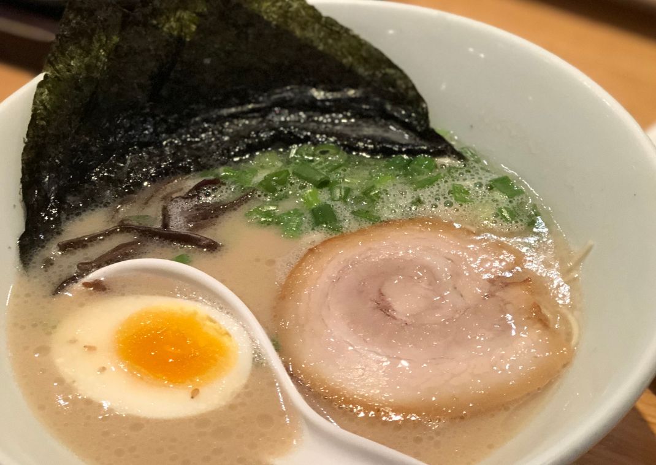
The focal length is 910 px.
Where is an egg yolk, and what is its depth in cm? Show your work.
Position in the image: (175, 345)
Opposite edges: (116, 336), (235, 354)
Apparent size = sqrt((235 - 116)^2 + (354 - 336)^2) = 120 px
True size ≈ 3.2 cm
Depth = focal length * true size / apparent size = 910 * 3.2 / 120 = 24.3 cm
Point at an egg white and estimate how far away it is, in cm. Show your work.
Position in the image: (129, 384)
Opposite edges: (52, 345), (244, 382)
Apparent size = sqrt((244 - 52)^2 + (382 - 345)^2) = 196 px
True size ≈ 5.2 cm
Depth = focal length * true size / apparent size = 910 * 5.2 / 196 = 24.1 cm
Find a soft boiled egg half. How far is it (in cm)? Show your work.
Position in the image: (154, 354)
Opposite edges: (52, 346), (251, 362)
Apparent size = sqrt((251 - 52)^2 + (362 - 346)^2) = 200 px
True size ≈ 5.3 cm
Depth = focal length * true size / apparent size = 910 * 5.3 / 200 = 24.1 cm
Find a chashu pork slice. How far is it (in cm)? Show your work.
Position in the image: (418, 320)
Opposite edges: (279, 305), (568, 342)
Apparent size = sqrt((568 - 279)^2 + (342 - 305)^2) = 291 px
True size ≈ 8.1 cm
Depth = focal length * true size / apparent size = 910 * 8.1 / 291 = 25.3 cm
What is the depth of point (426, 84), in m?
0.312
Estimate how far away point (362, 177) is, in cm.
30.5
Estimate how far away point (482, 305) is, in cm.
25.6
